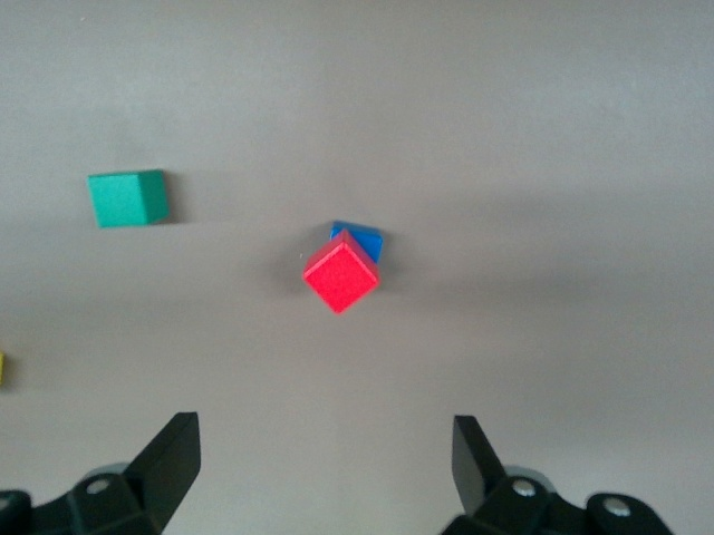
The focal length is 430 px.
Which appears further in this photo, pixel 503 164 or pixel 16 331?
pixel 16 331

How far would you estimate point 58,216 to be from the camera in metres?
0.45

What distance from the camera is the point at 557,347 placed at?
1.646 ft

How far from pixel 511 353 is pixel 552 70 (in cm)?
30.5

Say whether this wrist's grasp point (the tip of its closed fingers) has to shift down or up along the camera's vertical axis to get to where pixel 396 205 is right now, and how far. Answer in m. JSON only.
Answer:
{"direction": "up", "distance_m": 0.126}

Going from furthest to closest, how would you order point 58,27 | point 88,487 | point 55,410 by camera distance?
point 55,410 > point 58,27 > point 88,487

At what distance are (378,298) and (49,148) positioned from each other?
37.1cm

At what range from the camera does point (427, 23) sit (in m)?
0.40

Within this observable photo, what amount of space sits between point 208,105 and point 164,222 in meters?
0.13

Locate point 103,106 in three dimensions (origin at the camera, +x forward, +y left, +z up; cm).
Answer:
(42.1, 25.2, 16.0)

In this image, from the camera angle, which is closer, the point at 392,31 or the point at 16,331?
the point at 392,31

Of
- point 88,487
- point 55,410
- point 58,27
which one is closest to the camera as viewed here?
point 88,487

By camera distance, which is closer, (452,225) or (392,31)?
(392,31)

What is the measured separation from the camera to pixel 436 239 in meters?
0.46

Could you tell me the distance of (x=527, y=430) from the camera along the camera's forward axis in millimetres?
534

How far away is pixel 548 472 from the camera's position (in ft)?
1.81

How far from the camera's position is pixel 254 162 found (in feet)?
1.44

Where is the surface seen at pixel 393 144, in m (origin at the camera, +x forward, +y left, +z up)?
(0.435, -0.034, 0.126)

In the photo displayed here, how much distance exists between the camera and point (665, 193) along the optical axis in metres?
0.45

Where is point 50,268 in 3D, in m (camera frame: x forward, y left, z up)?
(0.467, 0.338, 0.001)

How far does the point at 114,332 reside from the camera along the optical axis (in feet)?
1.61

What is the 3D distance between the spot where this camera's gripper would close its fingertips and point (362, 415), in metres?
0.38

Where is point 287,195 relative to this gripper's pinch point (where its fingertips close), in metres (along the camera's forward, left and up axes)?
(0.284, 0.064, 0.136)

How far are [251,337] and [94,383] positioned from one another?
7.92 inches

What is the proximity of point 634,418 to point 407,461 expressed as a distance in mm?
286

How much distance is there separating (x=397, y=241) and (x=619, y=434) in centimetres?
37.9

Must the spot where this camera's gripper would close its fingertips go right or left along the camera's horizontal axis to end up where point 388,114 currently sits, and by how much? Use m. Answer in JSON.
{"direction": "right", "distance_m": 0.039}
